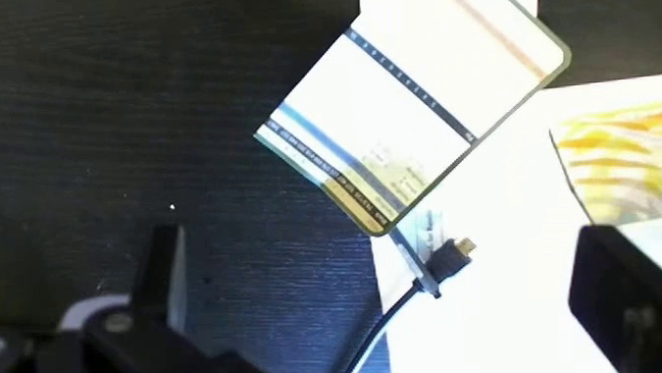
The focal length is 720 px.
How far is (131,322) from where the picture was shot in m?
0.11

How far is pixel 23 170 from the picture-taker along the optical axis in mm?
486

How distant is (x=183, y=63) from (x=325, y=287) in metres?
0.18

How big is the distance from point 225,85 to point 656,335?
0.35 m

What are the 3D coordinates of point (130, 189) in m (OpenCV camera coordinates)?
(-0.138, 0.002, 0.485)

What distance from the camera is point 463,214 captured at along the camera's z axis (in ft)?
1.53

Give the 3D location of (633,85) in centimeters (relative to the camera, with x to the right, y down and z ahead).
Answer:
(16.8, -5.7, 42.7)

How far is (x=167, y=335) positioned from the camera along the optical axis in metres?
0.11

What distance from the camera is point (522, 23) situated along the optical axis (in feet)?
1.30

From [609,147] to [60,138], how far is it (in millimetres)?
337

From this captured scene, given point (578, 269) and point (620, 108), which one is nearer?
point (578, 269)

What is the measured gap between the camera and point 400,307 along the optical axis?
19.50 inches

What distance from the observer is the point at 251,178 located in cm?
47.3

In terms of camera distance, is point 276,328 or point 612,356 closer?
point 612,356

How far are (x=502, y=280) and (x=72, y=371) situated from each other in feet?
1.34

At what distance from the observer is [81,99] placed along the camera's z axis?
460mm

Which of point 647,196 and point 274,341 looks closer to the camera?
point 647,196
